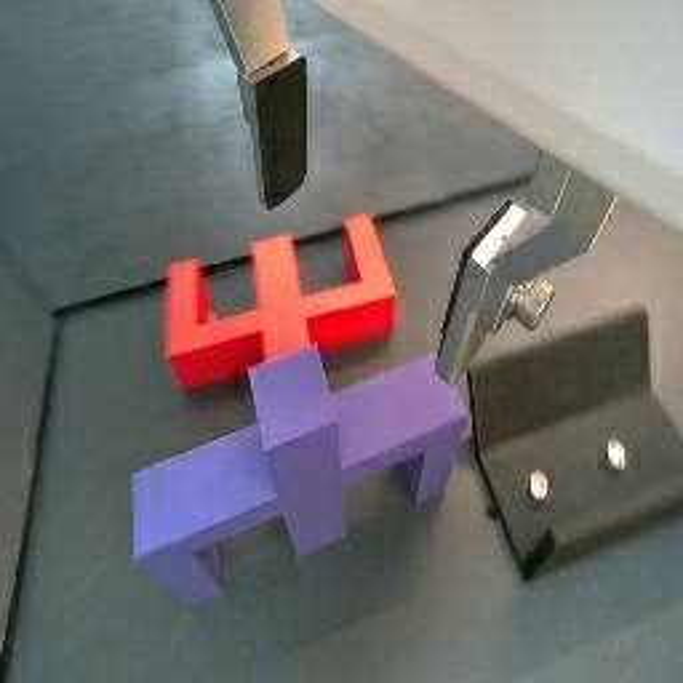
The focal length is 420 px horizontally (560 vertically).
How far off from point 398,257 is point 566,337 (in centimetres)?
13.7

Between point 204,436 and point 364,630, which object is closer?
point 364,630

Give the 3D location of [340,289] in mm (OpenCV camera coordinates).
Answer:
(5, -28, 290)

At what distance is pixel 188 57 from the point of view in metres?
0.32

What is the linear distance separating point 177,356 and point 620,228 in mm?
358

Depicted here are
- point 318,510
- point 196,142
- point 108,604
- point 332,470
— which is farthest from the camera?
point 196,142

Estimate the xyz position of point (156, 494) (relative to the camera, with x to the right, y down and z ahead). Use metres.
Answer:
(-0.080, 0.051, 0.187)

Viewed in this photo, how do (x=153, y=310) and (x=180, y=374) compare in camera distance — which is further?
(x=153, y=310)

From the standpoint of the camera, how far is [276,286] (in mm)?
296

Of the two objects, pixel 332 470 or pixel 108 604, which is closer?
pixel 332 470

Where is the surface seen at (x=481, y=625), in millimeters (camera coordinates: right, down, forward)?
(77, 109, 215)

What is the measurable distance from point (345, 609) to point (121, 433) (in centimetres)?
17.3

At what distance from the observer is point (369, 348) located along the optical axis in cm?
30.3

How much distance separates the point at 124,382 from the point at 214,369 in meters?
0.07

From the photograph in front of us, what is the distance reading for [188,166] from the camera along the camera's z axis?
13.11 inches

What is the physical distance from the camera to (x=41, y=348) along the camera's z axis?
12.12 inches

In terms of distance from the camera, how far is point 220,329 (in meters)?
0.28

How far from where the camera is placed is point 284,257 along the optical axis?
1.012 ft

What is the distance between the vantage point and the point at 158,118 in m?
0.33

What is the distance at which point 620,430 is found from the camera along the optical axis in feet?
0.83

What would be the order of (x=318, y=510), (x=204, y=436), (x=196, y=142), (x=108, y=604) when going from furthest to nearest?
(x=196, y=142) > (x=204, y=436) > (x=108, y=604) > (x=318, y=510)

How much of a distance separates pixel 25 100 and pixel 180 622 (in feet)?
0.99

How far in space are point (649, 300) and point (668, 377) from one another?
5.3cm
